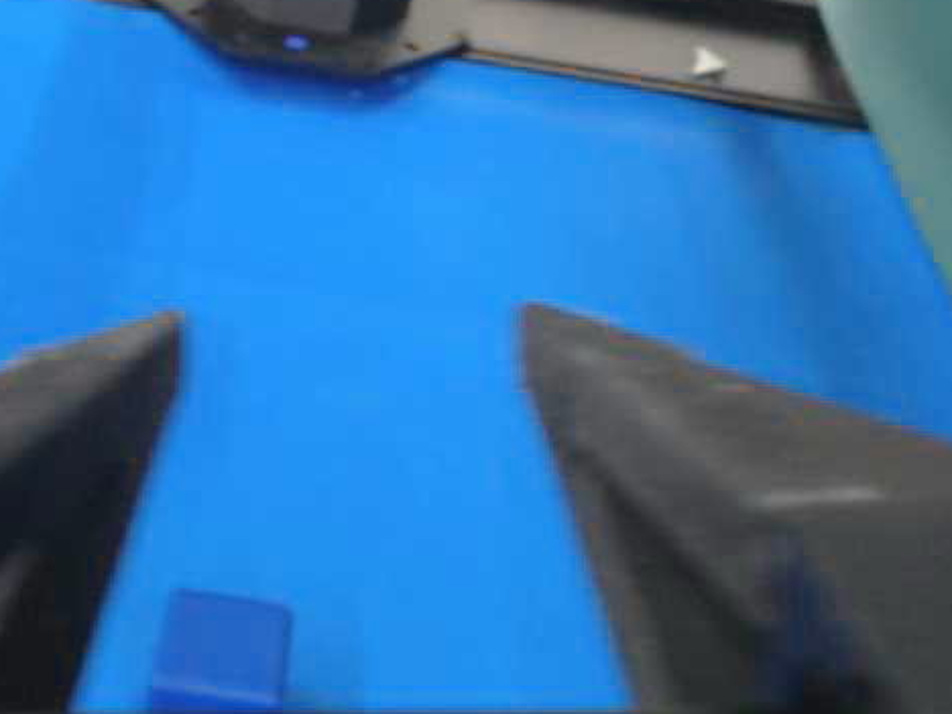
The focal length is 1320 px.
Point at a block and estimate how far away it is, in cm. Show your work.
Pixel: (218, 656)
Endpoints: (156, 650), (290, 659)
Span in the image = sqrt((290 - 156)^2 + (659 - 650)^2) = 134 px
Physical span ≈ 3.9 cm
Depth = focal length * physical span / span in the image = 1320 * 3.9 / 134 = 38.4 cm
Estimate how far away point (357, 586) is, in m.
0.483
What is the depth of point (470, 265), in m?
0.648
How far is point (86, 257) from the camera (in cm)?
59.9
